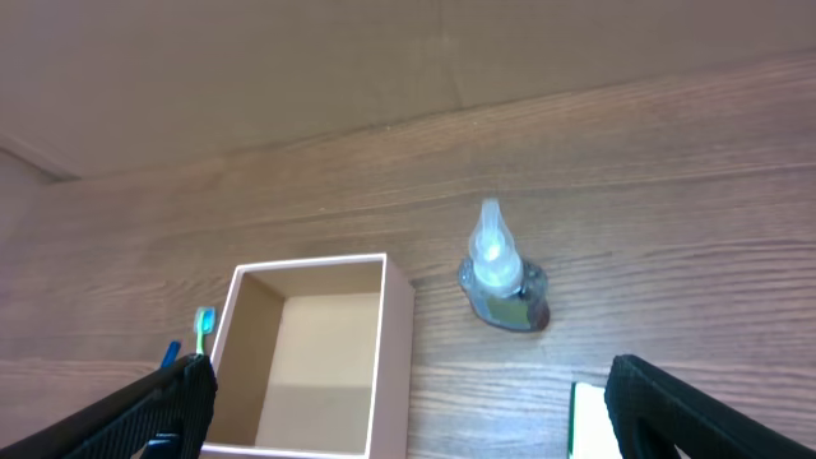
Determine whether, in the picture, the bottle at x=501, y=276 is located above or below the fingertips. above
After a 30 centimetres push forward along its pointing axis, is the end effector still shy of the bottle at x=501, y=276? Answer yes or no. no
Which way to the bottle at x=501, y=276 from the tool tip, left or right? right
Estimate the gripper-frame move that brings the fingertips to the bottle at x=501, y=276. 8.1 centimetres right, then 11.1 centimetres down, then 23.0 centimetres forward
